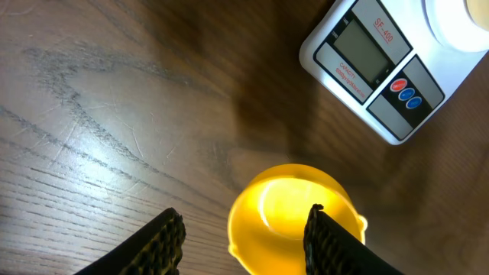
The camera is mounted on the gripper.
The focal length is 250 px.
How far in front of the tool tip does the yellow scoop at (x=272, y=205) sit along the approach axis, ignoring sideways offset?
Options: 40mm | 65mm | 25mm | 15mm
40mm
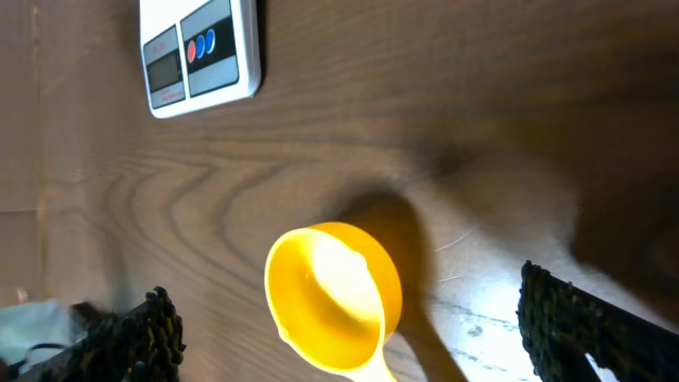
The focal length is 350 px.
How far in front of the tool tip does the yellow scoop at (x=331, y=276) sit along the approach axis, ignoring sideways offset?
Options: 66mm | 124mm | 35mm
66mm
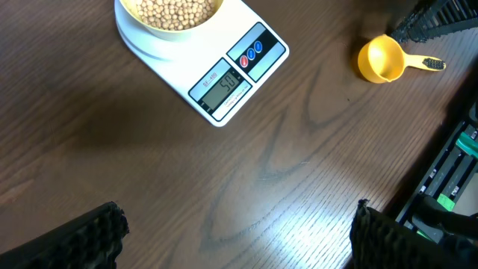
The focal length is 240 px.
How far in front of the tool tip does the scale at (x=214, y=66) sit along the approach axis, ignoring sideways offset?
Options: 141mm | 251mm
251mm
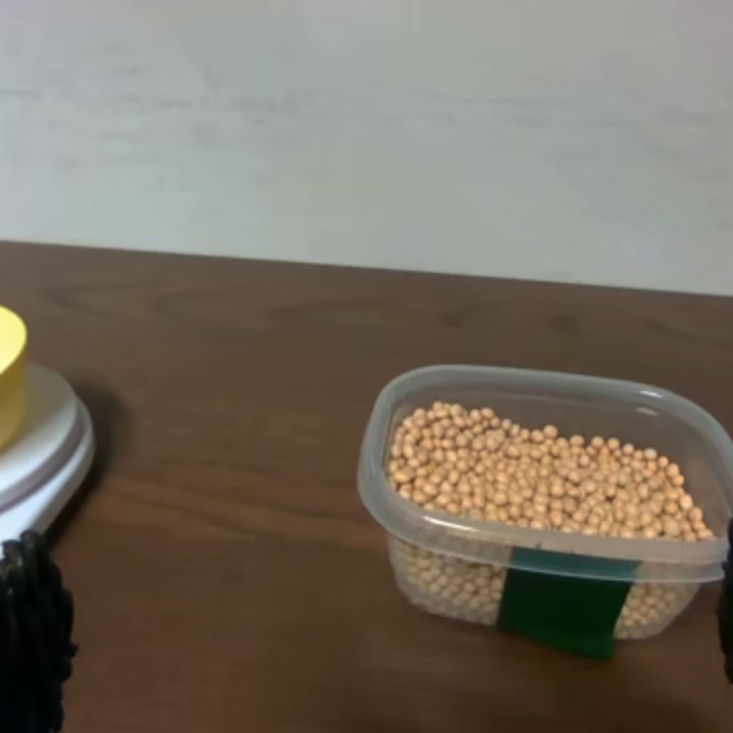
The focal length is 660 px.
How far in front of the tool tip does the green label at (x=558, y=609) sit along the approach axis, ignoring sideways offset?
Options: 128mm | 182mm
128mm
